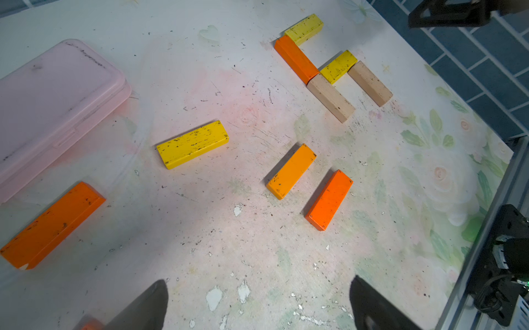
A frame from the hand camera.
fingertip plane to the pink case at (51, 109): 6.0 in
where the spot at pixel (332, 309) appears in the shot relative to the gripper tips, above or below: below
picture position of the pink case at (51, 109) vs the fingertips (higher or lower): higher
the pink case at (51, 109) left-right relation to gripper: left
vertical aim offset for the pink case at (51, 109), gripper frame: up: 2.3 in
